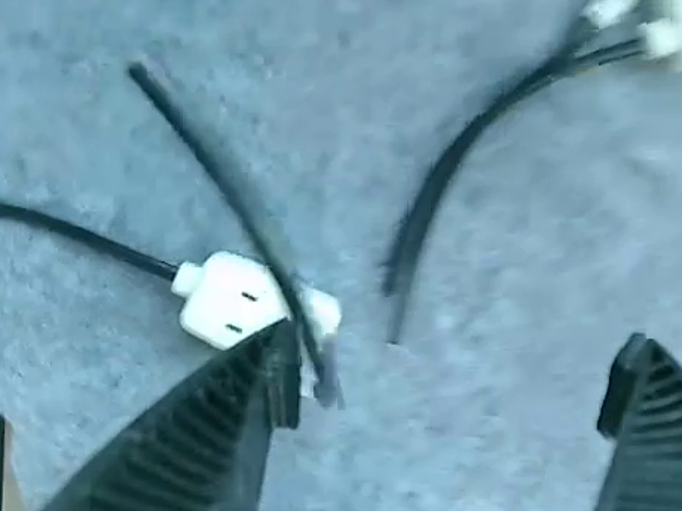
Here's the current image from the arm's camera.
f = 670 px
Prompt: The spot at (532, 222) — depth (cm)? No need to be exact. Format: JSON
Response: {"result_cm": 24}

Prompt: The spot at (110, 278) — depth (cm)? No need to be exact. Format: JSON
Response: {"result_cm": 25}

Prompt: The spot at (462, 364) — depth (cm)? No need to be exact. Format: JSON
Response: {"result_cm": 25}

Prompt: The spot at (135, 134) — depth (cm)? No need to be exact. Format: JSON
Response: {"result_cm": 24}

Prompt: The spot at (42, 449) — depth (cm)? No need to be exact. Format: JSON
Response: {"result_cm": 26}

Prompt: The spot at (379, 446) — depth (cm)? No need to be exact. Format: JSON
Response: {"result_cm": 26}

